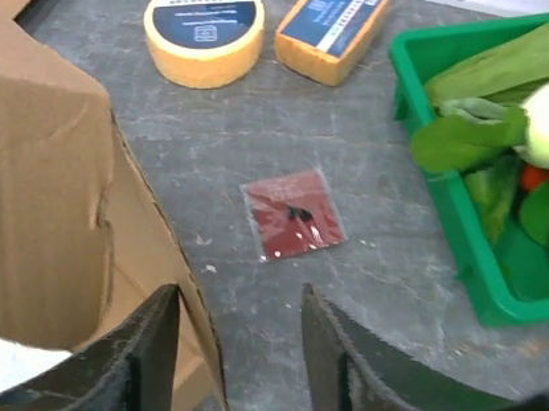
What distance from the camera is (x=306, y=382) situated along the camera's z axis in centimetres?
8.5

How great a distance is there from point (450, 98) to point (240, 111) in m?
0.175

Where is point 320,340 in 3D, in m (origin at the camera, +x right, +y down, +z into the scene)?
(0.009, 0.027, 0.102)

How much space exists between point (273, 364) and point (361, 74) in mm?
280

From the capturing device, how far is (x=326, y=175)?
0.429m

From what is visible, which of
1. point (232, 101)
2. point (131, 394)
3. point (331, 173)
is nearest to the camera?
point (131, 394)

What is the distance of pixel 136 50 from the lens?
0.502 metres

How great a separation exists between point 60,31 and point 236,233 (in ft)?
0.964

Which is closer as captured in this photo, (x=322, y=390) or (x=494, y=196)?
(x=322, y=390)

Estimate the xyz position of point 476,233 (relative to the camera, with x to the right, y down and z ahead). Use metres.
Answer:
(0.127, 0.018, 0.333)

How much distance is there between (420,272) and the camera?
0.385 m

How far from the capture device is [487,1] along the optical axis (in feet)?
1.824

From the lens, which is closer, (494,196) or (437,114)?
(494,196)

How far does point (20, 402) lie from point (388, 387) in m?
0.053

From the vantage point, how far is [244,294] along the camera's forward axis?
0.373m

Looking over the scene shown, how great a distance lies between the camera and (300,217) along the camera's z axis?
0.403m

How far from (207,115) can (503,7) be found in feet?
1.092

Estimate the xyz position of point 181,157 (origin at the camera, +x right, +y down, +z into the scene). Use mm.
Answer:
(-78, -40, 435)

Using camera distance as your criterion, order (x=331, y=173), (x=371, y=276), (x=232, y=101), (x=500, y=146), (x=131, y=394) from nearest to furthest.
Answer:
(x=131, y=394) < (x=500, y=146) < (x=371, y=276) < (x=331, y=173) < (x=232, y=101)

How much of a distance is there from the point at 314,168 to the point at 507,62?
0.168 meters

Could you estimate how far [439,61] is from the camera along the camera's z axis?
0.445 metres

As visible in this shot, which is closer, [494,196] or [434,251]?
[494,196]

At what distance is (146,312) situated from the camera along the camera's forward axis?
0.384 ft
